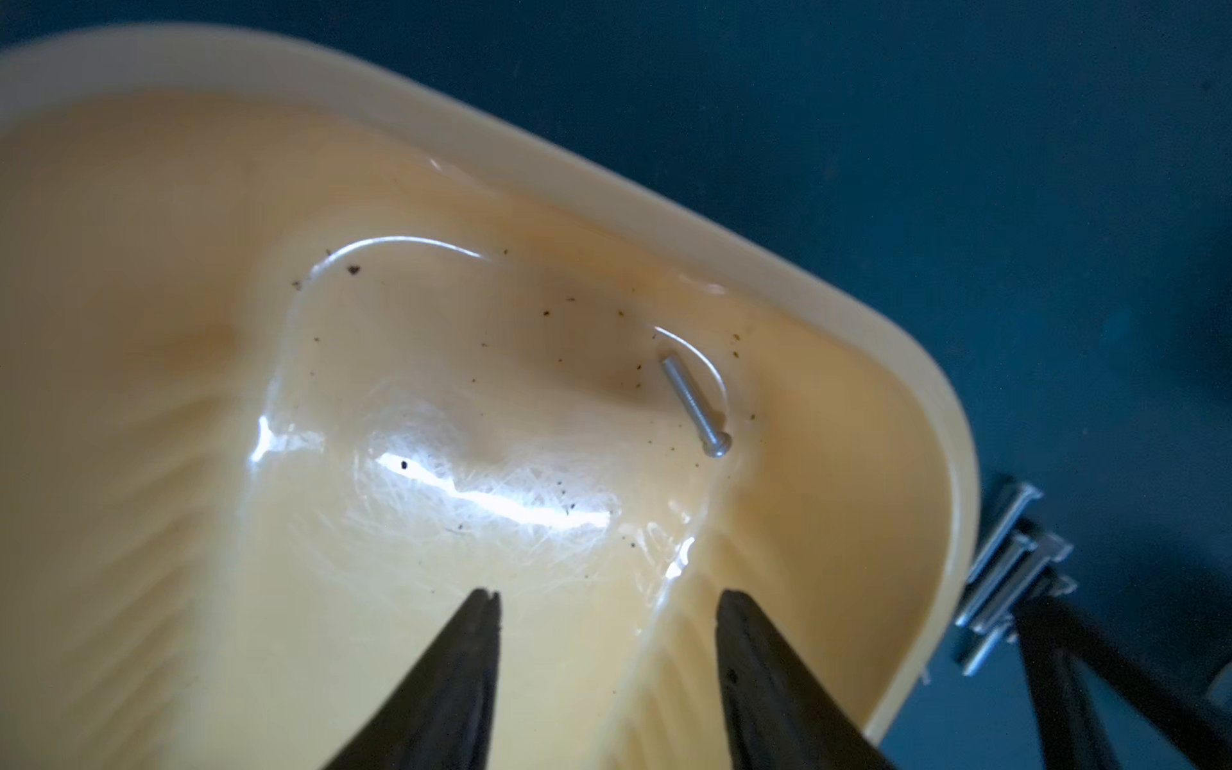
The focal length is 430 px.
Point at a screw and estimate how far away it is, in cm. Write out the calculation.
Position in the image: (716, 442)
Opposite edges: (662, 360), (724, 454)
Apparent size = √((724 - 662)² + (454 - 360)²) = 113 px
Physical size ≈ 3.5 cm
Distance from the camera = focal length · physical size / apparent size = 430 · 3.5 / 113 = 13.3 cm
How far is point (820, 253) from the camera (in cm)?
12.7
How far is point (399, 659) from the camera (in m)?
0.138
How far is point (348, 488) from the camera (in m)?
0.122
